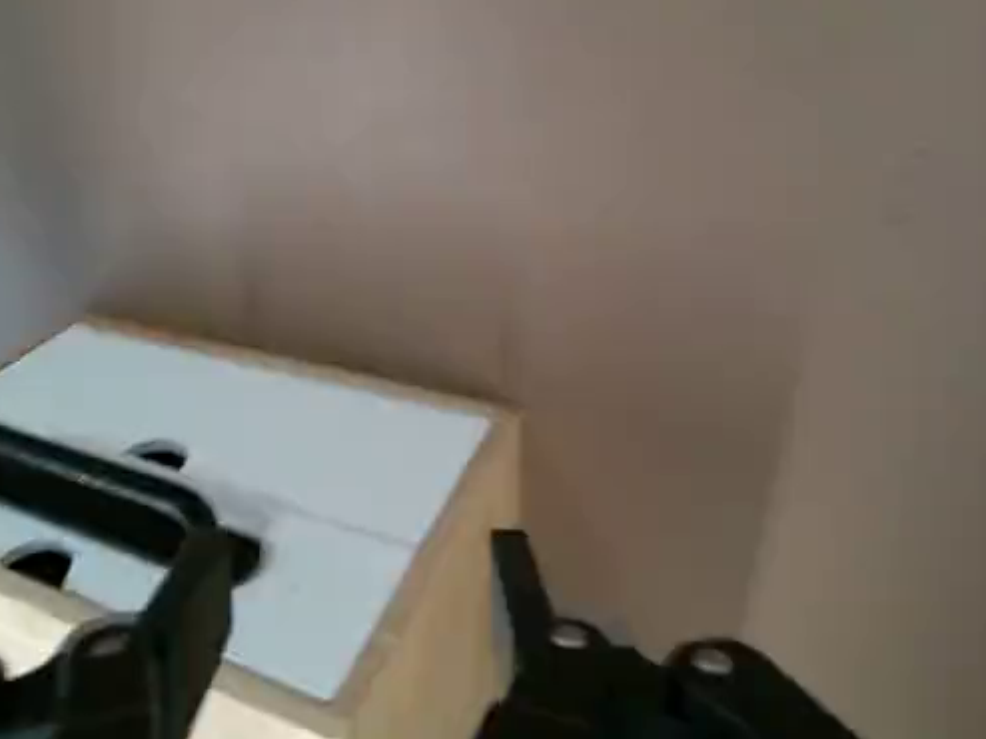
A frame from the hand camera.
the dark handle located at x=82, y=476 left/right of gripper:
left
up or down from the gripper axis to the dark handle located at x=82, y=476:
down
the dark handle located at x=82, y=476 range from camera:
36.0 centimetres
